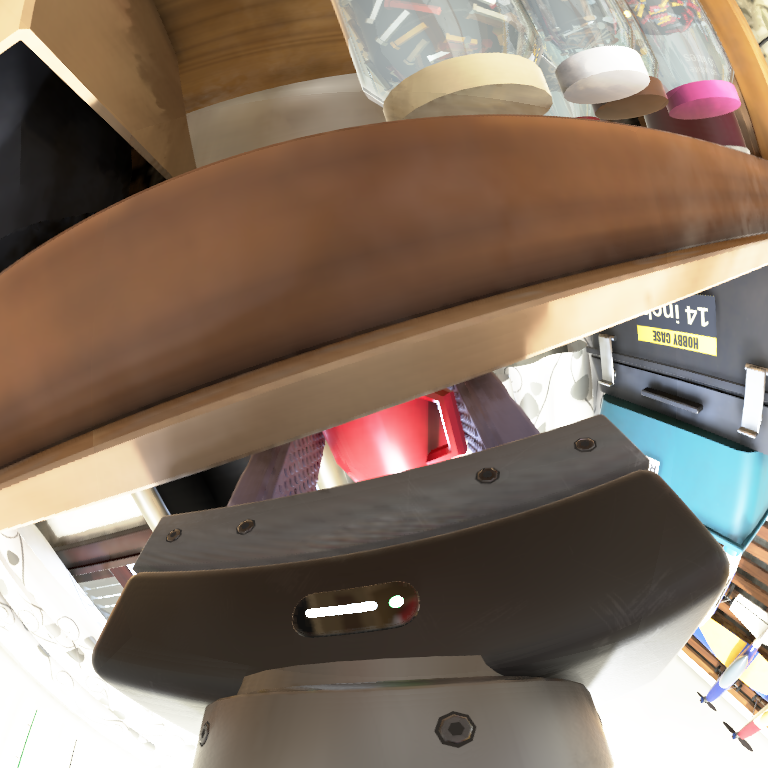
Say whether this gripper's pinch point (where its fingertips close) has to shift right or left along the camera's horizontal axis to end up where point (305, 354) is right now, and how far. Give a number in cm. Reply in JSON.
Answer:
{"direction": "left", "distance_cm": 2.2}

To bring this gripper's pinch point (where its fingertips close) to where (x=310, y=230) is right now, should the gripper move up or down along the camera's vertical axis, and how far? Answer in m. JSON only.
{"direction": "up", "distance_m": 0.044}

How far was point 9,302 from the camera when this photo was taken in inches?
3.25

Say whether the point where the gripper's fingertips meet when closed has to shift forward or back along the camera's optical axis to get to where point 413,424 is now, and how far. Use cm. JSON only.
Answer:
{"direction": "back", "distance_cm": 4.6}

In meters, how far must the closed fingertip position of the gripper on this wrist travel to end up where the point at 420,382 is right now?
0.092

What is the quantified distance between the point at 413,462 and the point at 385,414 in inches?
0.96

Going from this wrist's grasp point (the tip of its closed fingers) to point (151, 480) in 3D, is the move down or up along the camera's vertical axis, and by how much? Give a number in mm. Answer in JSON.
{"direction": "down", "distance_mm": 28}

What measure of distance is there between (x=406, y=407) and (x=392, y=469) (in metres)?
0.027

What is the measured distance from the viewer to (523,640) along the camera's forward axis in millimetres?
36

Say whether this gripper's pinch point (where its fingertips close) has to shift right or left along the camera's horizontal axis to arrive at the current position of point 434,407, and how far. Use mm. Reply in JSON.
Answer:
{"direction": "right", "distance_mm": 22}

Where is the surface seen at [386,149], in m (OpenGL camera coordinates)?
(0.001, 0.077, -0.105)

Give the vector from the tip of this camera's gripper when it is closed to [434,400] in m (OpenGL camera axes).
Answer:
(0.019, -0.008, 0.059)

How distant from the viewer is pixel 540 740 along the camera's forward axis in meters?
0.023

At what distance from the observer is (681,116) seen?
25.7 cm

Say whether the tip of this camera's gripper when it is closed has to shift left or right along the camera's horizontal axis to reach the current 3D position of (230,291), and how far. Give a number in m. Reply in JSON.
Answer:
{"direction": "left", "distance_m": 0.045}

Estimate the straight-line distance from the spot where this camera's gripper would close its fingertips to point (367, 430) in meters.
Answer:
0.052

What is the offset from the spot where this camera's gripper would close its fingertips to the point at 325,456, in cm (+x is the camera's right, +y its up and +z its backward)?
(-3.4, -4.7, -3.6)

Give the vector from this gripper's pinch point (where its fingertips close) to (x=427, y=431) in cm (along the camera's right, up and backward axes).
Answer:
(1.9, -2.1, 4.2)

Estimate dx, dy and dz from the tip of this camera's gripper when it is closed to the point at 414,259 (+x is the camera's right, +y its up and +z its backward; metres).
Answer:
(0.012, 0.038, 0.070)

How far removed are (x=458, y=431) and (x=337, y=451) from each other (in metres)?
0.053
